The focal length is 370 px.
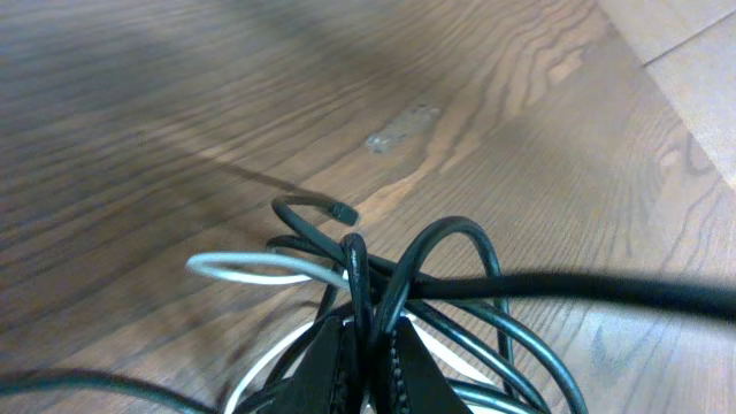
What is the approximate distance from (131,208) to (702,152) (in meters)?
0.744

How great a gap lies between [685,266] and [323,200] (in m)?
0.440

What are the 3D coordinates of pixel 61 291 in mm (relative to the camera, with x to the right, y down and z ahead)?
(-127, 34, 151)

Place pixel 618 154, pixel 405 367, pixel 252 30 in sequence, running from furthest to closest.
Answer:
pixel 618 154 → pixel 252 30 → pixel 405 367

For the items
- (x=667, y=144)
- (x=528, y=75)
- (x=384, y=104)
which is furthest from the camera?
(x=667, y=144)

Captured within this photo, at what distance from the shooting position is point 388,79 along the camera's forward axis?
287 millimetres

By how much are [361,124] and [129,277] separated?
164 mm

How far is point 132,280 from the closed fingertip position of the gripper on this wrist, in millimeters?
126

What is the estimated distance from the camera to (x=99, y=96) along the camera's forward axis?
183 mm

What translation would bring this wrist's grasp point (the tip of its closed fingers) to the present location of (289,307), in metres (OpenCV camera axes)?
(-0.041, 0.018, 0.098)

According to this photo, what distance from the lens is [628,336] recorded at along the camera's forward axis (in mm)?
325

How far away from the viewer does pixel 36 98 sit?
170mm

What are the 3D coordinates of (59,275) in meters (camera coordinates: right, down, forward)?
(-0.129, 0.028, 0.153)

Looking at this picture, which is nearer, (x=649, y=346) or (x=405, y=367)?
(x=405, y=367)

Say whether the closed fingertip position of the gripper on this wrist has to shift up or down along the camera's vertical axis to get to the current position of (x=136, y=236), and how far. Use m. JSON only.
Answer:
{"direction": "up", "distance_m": 0.020}

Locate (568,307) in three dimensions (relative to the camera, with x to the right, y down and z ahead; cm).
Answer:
(16.0, 8.1, 29.9)

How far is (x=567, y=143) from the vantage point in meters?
0.385

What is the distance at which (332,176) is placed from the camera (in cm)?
23.3

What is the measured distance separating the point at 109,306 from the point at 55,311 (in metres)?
0.018

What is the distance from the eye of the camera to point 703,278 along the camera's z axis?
0.430 metres

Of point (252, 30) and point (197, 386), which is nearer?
point (197, 386)

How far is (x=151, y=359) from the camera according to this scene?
15.8cm

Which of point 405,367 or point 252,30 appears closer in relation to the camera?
point 405,367

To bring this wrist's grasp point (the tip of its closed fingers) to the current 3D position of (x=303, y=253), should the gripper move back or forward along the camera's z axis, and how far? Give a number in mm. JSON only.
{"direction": "forward", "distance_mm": 114}

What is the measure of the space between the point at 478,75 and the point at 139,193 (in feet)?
0.973

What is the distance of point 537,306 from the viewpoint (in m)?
0.282

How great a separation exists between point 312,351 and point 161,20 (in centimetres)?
22.4
